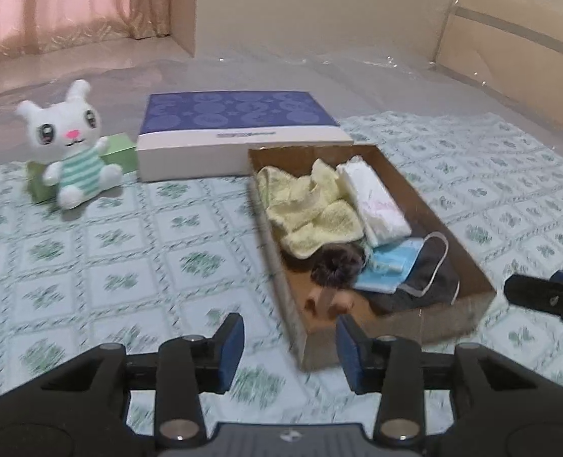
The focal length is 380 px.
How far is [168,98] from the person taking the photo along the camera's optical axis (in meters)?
0.728

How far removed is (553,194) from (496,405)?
2.838 ft

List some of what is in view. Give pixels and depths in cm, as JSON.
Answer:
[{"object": "fluffy white plush rabbit", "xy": [71, 148], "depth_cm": 47.3}, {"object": "crumpled yellow knitted cloth", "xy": [311, 208], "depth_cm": 45.6}]

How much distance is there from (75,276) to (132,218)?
0.421ft

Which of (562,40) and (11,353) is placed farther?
(562,40)

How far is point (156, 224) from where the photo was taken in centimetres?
49.8

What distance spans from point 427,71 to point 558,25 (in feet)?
2.136

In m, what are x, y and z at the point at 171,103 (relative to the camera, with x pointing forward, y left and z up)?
(0.703, 0.220, 0.249)

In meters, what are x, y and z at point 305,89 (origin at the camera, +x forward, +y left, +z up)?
(1.020, -0.066, 0.395)

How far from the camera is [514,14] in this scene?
1246 millimetres

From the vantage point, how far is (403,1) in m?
1.454

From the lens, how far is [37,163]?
0.510 m

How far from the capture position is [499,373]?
7.6 cm

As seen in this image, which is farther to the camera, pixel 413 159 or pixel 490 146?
pixel 490 146

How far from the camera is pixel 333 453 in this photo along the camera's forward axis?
0.054 metres

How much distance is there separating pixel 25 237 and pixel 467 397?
0.549 m

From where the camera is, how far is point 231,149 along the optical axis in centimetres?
58.2

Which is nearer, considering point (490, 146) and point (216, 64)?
point (490, 146)
